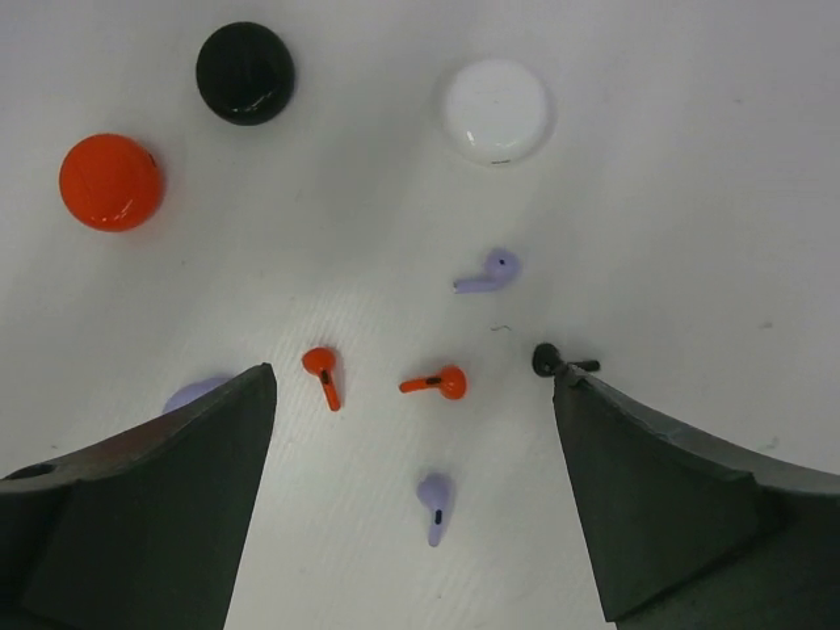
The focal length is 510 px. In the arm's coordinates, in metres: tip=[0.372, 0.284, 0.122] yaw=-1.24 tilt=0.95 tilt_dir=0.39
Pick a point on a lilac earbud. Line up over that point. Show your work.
Lilac earbud: at (503, 268)
Where the gripper would land: (434, 362)
Gap right in the picture ~ 0.033 m
Gap up in the picture ~ 0.044 m
Picture right, in the arm's axes = (cos(yaw), sin(yaw)) = (cos(-1.24), sin(-1.24)) = (0.325, -0.946)
Picture up, in the arm's axes = (-sin(yaw), cos(yaw)) = (0.946, 0.325)
Move = gap right * picture right + gap up * picture up = 0.033 * (0.325, -0.946) + 0.044 * (0.946, 0.325) = (0.052, -0.017) m
New position = tip + move = (0.372, 0.284) + (0.052, -0.017) = (0.424, 0.267) m
Length of the move = sqrt(0.052**2 + (-0.017)**2) = 0.055 m
Lined up already (within 0.02 m)? 0.055 >= 0.02, so no
